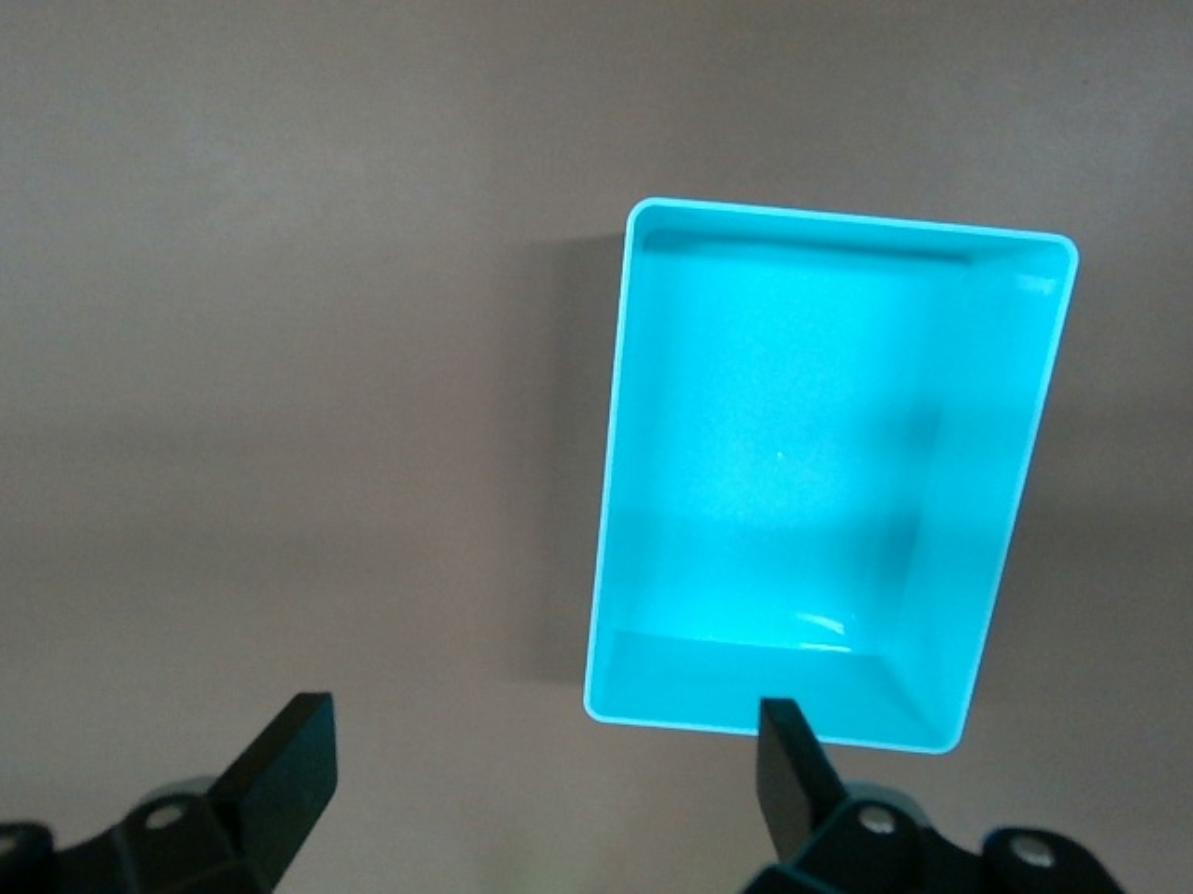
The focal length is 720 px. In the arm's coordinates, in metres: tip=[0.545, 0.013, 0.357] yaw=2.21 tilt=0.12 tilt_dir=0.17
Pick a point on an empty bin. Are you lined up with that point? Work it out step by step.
Empty bin: at (821, 466)
Going straight down, the gripper lands at: (605, 435)
Offset right in the picture ≈ 0.140 m
Offset up in the picture ≈ -0.023 m
Picture right, in the arm's axes = (cos(yaw), sin(yaw)) = (cos(2.21), sin(2.21)) = (-0.597, 0.803)
Picture up, in the arm's axes = (-sin(yaw), cos(yaw)) = (-0.803, -0.597)
Move = offset right × picture right + offset up × picture up = 0.140 × (-0.597, 0.803) + (-0.023) × (-0.803, -0.597) = (-0.065, 0.126) m
Goal = tip + move = (0.545, 0.013) + (-0.065, 0.126) = (0.480, 0.139) m
Distance to move = √((-0.065)² + 0.126²) = 0.142 m
Lined up (within 0.02 m)? 0.142 ≥ 0.02, so no
